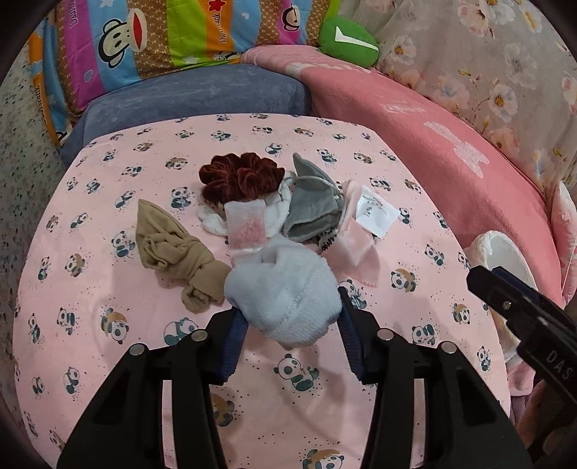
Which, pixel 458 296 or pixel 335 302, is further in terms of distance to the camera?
pixel 458 296

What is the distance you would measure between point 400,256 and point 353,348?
194mm

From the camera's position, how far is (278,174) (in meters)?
0.214

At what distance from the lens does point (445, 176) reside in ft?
1.361

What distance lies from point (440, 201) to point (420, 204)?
0.203m

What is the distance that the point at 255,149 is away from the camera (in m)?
0.311

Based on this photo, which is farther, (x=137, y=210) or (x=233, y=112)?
(x=233, y=112)

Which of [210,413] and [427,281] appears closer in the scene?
[210,413]

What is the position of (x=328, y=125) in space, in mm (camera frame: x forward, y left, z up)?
(416, -73, 231)

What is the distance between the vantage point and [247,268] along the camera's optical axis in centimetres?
9.7

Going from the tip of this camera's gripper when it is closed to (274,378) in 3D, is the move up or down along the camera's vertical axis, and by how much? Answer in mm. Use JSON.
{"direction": "down", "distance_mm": 78}

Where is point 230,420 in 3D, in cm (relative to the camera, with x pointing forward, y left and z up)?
(12.2, 4.8, -14.1)

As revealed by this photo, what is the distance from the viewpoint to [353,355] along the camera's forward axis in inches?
3.03

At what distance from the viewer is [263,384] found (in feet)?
0.475

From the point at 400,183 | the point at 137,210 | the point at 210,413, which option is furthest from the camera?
the point at 400,183

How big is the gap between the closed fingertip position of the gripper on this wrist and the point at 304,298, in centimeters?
3.8

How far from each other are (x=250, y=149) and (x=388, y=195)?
8.54 inches

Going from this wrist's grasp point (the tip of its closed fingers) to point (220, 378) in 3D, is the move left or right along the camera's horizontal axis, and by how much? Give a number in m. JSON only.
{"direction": "left", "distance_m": 0.025}

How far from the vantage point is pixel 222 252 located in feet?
0.677

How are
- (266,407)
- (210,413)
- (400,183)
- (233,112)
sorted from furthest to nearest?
(233,112) → (400,183) → (266,407) → (210,413)

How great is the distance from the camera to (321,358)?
0.165m

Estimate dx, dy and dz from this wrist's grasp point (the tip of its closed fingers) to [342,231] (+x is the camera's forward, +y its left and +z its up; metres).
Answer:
(0.036, -0.038, 0.039)

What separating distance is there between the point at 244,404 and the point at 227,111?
61.3cm

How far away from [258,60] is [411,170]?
75.0cm

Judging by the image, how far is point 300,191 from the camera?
0.753ft

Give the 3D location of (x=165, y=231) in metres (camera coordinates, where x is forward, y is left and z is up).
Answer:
(0.166, 0.109, 0.004)

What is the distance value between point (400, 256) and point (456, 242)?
134mm
